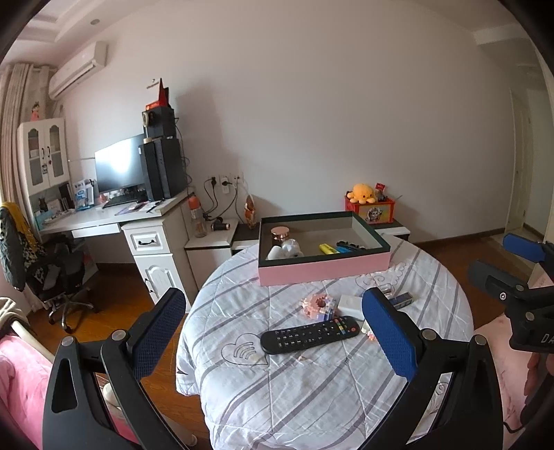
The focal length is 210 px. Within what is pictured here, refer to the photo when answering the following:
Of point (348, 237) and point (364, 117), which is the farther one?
point (364, 117)

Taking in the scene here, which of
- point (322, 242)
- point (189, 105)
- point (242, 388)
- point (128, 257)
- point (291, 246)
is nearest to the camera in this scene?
point (242, 388)

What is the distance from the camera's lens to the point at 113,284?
1522 mm

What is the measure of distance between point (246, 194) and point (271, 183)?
189mm

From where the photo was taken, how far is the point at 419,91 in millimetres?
1148

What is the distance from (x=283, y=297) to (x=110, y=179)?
1587mm

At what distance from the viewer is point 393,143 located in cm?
132.9

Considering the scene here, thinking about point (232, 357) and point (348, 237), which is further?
point (348, 237)

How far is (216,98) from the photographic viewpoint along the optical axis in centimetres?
122.4

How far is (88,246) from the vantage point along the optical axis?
165.2cm

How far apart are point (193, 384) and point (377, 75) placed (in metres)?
1.888

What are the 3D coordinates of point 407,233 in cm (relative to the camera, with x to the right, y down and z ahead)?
(88.7, 4.1, 119.4)

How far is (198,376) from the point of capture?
0.782 feet

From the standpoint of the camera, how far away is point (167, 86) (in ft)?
3.831

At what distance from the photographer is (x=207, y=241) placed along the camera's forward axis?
49.40 inches

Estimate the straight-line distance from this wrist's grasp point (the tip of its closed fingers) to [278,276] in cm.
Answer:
28.1

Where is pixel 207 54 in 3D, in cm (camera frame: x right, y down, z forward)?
(-45.0, -122.6, 109.4)

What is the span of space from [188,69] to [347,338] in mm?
1710

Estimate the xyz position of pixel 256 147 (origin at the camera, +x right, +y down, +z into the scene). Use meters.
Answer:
(-0.103, -0.532, 1.357)

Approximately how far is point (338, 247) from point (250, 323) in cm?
29.9

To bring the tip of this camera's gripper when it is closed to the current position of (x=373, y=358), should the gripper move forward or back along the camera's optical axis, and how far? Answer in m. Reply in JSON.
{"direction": "forward", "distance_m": 0.096}

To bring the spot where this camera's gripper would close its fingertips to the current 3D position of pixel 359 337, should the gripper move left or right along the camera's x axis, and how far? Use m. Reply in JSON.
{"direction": "right", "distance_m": 0.131}

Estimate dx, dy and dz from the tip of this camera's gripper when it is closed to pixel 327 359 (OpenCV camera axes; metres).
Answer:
(0.075, 0.143, 0.111)

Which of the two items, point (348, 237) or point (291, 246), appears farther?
point (348, 237)

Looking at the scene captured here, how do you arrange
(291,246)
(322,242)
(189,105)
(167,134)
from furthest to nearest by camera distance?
(189,105) > (167,134) > (322,242) > (291,246)

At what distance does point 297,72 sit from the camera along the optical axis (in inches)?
45.79

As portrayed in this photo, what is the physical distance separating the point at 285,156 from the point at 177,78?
1009mm
